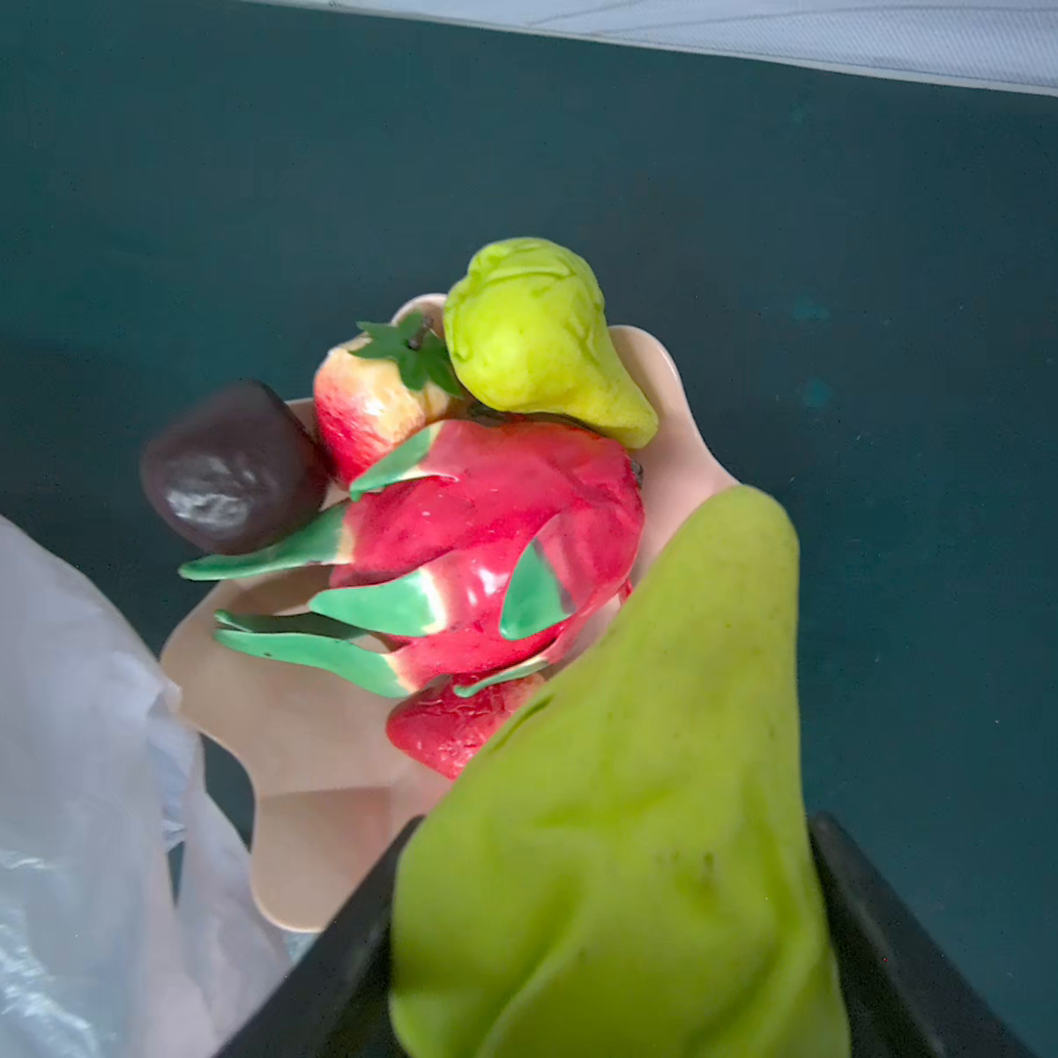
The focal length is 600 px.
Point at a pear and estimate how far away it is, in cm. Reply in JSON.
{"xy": [530, 343], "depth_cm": 20.6}
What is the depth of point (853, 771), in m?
0.281
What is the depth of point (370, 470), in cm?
22.0
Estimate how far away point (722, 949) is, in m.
0.064
